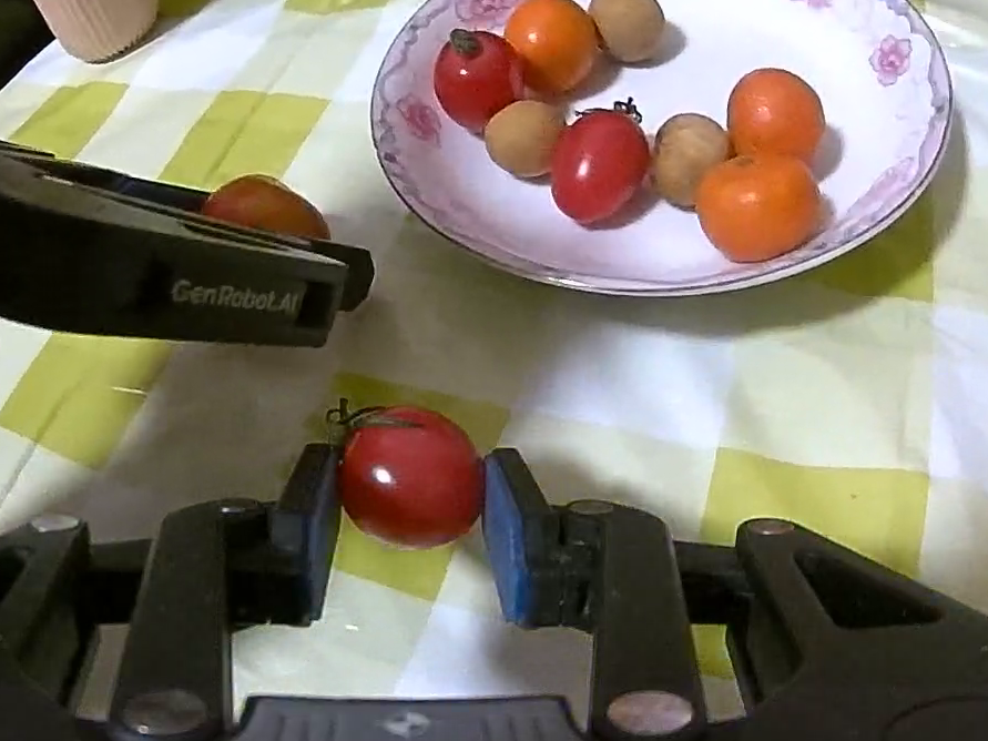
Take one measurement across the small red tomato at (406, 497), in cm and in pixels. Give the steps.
Physical size ~ 2.6 cm
Endpoints: (406, 406), (406, 548)
Apparent size = 548 - 406 = 142 px
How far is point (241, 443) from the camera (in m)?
0.234
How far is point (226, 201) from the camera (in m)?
0.236
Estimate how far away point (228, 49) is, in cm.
36.5
